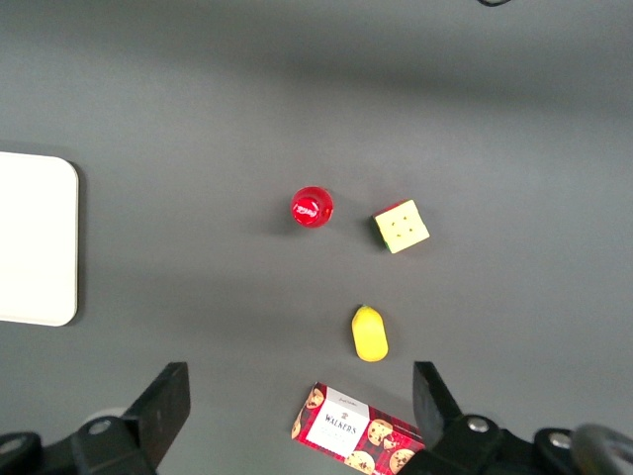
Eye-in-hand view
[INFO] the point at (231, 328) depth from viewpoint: 57 cm
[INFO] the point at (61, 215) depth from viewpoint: 56 cm
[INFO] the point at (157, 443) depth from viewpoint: 11 cm
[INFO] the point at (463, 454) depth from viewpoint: 8 cm
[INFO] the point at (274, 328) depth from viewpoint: 57 cm
